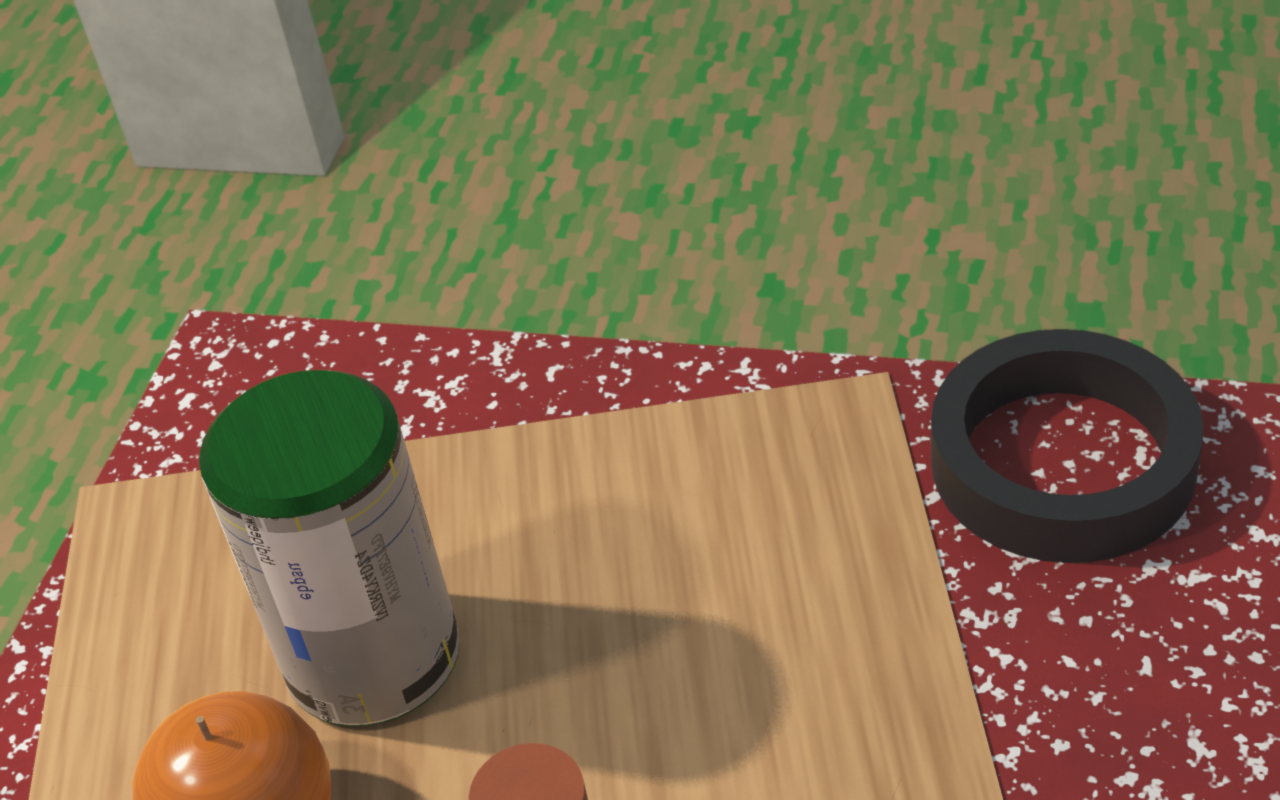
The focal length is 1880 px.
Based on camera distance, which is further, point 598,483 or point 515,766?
point 598,483

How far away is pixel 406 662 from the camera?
2.157 feet

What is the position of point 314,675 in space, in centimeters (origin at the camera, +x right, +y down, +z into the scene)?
(-11.3, 9.6, 65.4)

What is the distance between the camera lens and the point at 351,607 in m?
0.627

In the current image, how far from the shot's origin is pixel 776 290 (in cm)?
218.6

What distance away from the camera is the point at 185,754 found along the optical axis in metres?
0.604

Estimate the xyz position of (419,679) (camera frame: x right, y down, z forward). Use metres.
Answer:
(-0.078, 0.099, 0.667)

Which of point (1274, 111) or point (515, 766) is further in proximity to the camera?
point (1274, 111)

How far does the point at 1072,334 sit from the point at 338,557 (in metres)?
0.312

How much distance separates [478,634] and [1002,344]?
236mm

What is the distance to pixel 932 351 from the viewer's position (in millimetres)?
2087

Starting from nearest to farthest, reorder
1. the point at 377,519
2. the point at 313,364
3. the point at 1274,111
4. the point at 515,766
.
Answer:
the point at 515,766 → the point at 377,519 → the point at 313,364 → the point at 1274,111

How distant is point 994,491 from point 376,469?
9.22 inches

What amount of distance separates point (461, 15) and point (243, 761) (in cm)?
217.0

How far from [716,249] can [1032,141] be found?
42.6cm

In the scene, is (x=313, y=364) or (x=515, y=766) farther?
(x=313, y=364)

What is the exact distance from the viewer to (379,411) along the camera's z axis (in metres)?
0.615

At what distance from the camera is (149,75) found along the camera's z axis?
2369 millimetres

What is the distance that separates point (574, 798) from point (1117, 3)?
2228 mm

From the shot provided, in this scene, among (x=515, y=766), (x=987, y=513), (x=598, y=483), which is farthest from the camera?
(x=598, y=483)

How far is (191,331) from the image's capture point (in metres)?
0.842

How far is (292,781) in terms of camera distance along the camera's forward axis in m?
0.607

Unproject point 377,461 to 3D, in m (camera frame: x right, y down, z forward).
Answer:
(-0.084, 0.020, 0.602)
